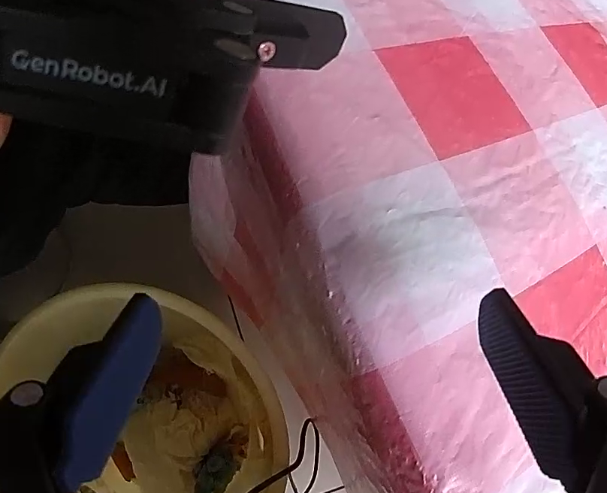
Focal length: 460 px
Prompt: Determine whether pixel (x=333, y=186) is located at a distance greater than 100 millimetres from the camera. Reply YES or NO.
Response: YES

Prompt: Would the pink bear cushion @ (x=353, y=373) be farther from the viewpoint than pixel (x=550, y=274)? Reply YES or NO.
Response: This photo doesn't show any pink bear cushion.

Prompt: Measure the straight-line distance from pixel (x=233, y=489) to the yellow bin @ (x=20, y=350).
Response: 252 millimetres

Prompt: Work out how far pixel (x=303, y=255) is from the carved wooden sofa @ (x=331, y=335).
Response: I don't see the carved wooden sofa anywhere in the frame.

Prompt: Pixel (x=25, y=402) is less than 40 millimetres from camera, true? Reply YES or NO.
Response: NO

